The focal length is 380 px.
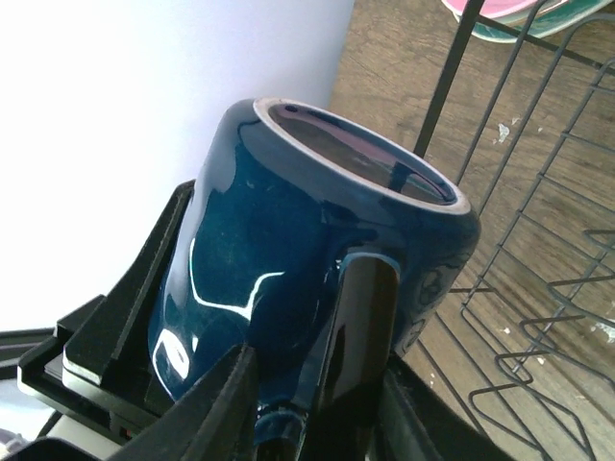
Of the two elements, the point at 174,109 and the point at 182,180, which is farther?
the point at 182,180

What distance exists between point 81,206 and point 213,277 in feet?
2.222

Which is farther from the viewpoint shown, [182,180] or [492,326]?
[182,180]

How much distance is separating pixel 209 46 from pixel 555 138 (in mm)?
501

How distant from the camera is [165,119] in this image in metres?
0.619

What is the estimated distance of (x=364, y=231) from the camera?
0.276 feet

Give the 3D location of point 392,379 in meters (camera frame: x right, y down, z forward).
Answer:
(0.017, 0.029, 0.071)

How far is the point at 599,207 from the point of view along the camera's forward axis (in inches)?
8.95

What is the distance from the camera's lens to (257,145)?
0.089 meters

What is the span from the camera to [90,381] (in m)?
0.135

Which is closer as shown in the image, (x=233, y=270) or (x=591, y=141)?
(x=233, y=270)

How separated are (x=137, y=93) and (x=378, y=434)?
630 mm

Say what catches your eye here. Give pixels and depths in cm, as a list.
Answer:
- dark blue mug (288, 259): 8.7 cm

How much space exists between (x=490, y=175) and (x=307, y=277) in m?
0.289

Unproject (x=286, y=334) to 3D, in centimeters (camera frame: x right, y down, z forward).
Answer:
(-0.5, 2.6, 9.2)

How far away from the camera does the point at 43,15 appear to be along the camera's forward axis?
0.492m

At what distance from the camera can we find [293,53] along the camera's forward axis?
62.3 cm

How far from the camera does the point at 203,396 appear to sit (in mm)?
65
